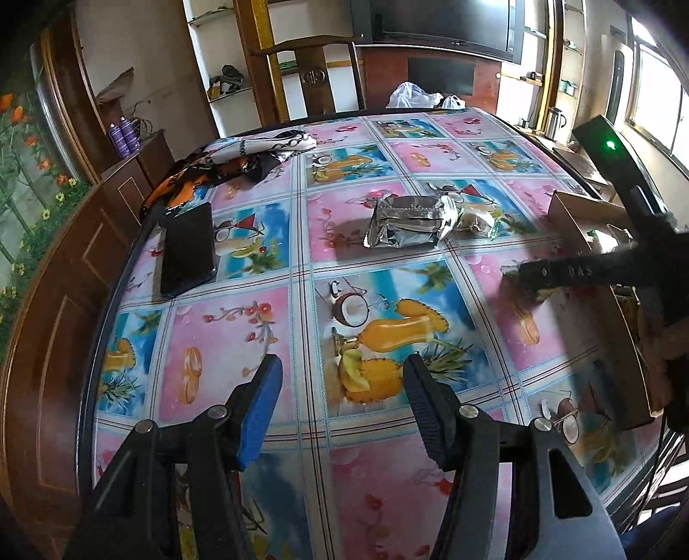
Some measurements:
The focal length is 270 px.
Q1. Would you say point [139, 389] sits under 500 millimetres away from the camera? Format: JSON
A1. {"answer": true}

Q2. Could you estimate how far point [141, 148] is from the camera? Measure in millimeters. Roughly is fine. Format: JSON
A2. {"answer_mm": 937}

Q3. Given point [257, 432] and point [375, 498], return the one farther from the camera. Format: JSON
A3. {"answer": "point [375, 498]"}

